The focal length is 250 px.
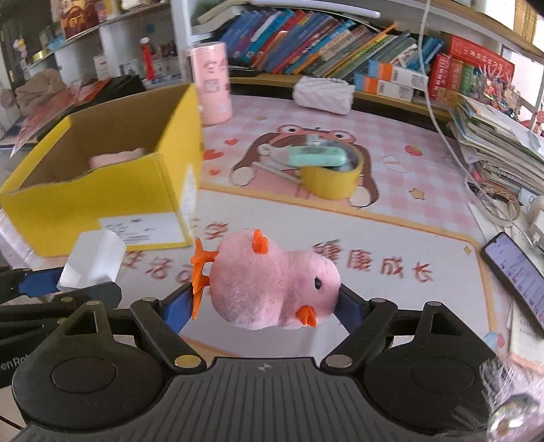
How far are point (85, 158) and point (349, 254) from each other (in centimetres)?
45.1

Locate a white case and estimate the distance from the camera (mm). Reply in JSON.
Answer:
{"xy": [323, 95], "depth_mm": 468}

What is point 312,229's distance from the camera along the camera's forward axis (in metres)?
0.279

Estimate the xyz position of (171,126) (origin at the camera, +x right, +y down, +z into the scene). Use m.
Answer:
(-0.094, -0.090, 0.217)

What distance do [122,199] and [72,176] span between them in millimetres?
237

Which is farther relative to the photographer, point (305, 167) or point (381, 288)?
point (305, 167)

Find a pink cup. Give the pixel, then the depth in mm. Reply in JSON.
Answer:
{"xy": [210, 83], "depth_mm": 405}

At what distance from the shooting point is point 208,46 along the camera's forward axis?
358 mm

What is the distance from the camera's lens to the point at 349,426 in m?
0.035

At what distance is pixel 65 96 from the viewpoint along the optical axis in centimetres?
65.1

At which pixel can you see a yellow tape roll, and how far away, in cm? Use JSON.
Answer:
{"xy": [330, 181], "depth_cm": 29.6}

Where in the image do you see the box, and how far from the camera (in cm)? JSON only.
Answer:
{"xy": [110, 203], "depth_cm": 20.2}

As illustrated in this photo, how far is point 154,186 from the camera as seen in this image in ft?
0.654

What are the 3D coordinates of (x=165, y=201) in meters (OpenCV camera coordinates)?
(-0.094, -0.017, 0.213)

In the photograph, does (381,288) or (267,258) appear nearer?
(267,258)

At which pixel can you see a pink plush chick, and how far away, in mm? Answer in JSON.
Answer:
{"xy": [272, 286], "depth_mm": 109}

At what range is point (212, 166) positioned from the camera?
36.5 centimetres

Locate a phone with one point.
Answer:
(516, 268)

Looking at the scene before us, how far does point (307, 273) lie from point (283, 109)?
47.9cm

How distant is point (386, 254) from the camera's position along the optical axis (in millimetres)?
254

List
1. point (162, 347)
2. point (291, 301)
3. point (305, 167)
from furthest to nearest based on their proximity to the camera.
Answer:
1. point (305, 167)
2. point (291, 301)
3. point (162, 347)

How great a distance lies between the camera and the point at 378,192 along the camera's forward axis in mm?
324

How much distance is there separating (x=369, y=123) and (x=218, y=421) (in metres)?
0.544
